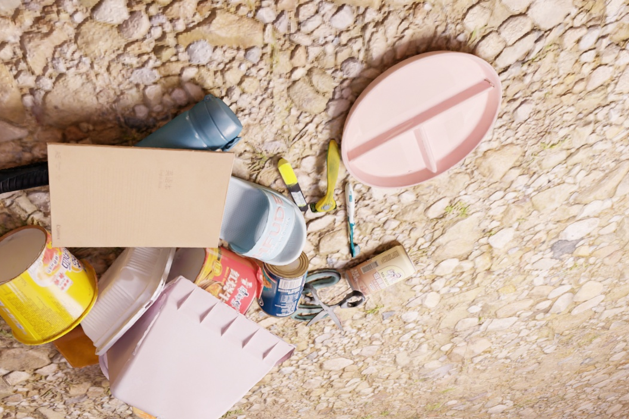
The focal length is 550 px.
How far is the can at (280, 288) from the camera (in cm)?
91.5
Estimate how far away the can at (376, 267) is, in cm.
98.0
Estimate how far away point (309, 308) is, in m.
1.026
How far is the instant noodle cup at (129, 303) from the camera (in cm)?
80.0
